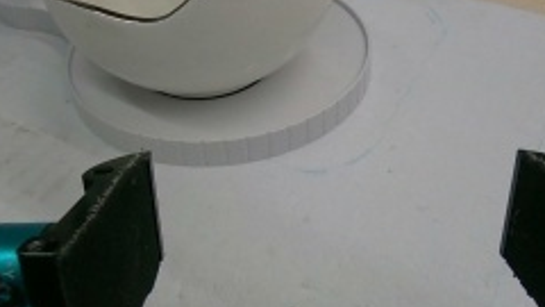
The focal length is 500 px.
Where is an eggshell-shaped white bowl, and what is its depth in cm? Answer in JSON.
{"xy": [191, 42], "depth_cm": 19.1}
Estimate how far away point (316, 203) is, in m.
0.214
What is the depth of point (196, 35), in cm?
18.8
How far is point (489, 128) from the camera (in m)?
0.245
